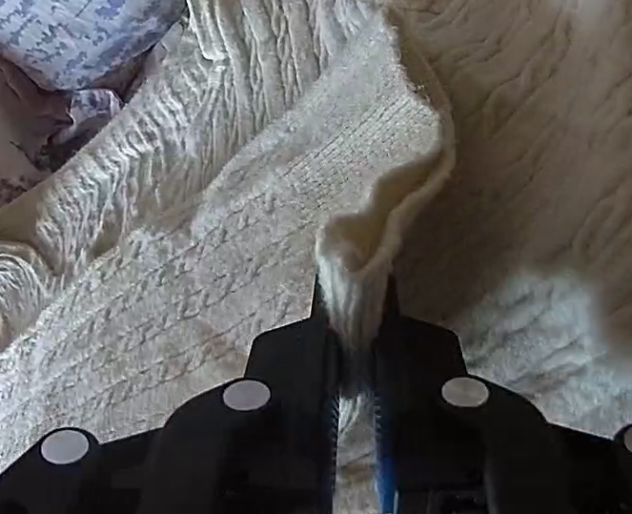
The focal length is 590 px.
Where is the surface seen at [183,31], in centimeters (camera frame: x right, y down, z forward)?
(-7.0, -11.3, 28.0)

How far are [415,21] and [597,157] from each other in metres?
0.087

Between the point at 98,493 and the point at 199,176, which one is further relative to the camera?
the point at 199,176

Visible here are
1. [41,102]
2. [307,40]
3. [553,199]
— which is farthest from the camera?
[41,102]

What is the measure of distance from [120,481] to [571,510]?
0.057 metres

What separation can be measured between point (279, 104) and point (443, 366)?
141 mm

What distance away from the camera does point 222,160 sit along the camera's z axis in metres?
0.222

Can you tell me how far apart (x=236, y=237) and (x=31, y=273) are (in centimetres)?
21.3

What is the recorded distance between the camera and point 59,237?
0.323 m

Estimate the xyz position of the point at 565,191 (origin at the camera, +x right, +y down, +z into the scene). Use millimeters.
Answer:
(48, -11, 106)

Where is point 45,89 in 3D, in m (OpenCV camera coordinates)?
(-0.163, -0.092, 0.313)

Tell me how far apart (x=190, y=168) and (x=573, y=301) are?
175 mm

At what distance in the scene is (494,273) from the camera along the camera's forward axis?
0.118 meters

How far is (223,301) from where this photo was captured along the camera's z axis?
0.581ft

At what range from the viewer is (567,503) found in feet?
0.203

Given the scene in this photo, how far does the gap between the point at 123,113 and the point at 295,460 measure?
0.248 m

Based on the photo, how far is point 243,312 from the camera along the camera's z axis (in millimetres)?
172

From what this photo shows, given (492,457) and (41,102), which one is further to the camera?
(41,102)

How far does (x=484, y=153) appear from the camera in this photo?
0.127 m

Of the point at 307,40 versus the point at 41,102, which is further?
the point at 41,102

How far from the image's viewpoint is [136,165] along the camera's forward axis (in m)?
0.278

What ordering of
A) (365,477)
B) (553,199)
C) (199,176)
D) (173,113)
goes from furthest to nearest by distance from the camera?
(173,113)
(199,176)
(365,477)
(553,199)

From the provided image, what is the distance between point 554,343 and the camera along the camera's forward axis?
0.110 meters
